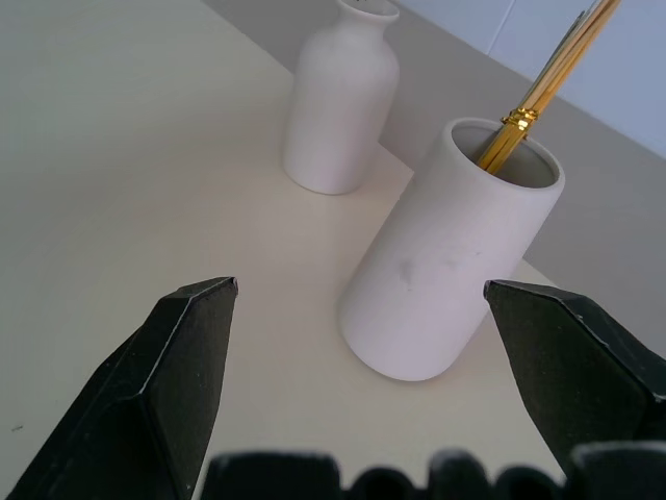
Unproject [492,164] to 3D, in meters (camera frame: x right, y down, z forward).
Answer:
(0.079, -0.041, 0.196)

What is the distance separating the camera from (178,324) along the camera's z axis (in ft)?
0.229

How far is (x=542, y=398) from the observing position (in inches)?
3.15

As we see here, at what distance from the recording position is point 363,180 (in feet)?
1.303

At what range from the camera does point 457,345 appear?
0.758ft

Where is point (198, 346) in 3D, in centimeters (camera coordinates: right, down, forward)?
(-2.4, 1.8, 7.6)

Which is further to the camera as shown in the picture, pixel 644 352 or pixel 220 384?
pixel 220 384

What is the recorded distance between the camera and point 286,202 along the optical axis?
1.153ft

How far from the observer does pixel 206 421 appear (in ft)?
0.257

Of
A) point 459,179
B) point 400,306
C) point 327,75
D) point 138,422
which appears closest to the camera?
point 138,422

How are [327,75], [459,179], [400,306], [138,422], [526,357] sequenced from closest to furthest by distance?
[138,422] < [526,357] < [459,179] < [400,306] < [327,75]

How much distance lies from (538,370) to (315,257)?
0.790 ft

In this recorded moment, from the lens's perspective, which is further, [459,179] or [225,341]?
[459,179]

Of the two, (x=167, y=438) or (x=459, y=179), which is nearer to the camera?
(x=167, y=438)

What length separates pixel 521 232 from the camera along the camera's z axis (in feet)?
0.569

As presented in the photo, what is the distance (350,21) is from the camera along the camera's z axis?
0.270m

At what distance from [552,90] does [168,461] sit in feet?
0.649

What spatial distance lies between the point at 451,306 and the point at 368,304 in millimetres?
45

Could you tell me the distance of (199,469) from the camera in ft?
0.239

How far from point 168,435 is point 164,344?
1.4 centimetres

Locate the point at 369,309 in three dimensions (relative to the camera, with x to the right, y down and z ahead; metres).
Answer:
(0.023, 0.033, 0.225)

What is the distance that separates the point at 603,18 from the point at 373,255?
0.142m

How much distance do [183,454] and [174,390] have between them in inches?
0.45
